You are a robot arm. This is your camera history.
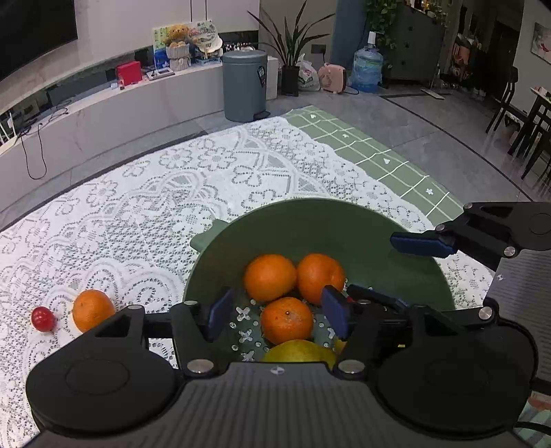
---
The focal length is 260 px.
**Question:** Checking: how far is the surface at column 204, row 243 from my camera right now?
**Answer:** 0.183 m

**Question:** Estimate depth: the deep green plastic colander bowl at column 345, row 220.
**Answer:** 0.228 m

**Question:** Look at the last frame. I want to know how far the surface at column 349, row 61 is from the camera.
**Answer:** 2.022 m

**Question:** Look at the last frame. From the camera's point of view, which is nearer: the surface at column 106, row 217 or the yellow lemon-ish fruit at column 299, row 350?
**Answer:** the yellow lemon-ish fruit at column 299, row 350

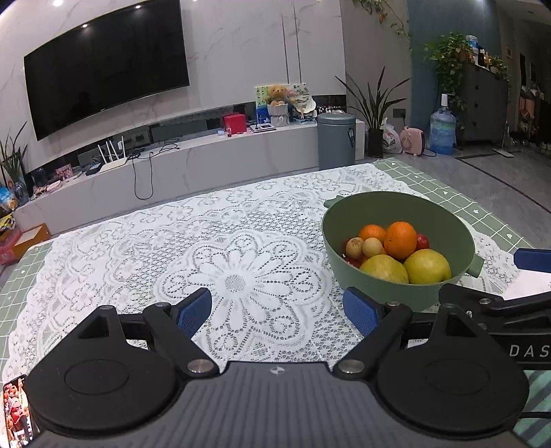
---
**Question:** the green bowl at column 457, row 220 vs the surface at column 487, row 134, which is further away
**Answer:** the surface at column 487, row 134

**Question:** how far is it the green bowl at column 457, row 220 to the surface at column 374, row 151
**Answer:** 1.826 m

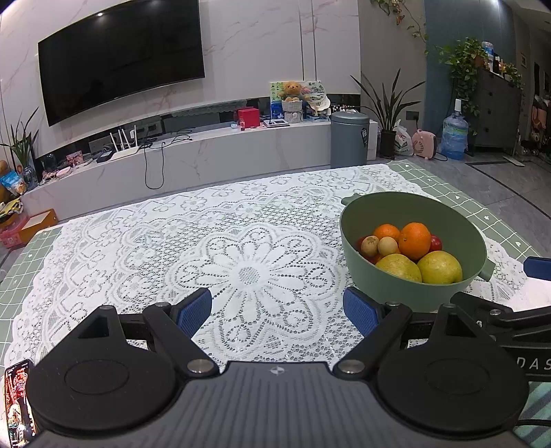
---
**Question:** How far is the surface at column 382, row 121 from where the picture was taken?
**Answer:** 1.807 m

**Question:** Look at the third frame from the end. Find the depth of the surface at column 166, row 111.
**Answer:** 1.261 m

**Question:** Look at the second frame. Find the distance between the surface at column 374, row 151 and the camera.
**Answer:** 1.913 m

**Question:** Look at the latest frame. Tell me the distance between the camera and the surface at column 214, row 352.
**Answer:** 0.253 m

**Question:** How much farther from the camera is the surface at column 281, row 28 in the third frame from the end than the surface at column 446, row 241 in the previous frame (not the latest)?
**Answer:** 1.115 m

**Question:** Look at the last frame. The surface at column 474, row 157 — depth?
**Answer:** 1.986 m

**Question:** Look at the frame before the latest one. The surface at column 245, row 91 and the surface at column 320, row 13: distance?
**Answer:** 0.887 m

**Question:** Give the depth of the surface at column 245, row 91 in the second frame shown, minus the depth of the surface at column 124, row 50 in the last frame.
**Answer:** 0.491 m

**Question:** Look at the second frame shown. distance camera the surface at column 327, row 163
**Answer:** 1.629 m

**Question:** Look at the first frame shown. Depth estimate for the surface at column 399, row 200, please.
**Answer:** 0.354 m

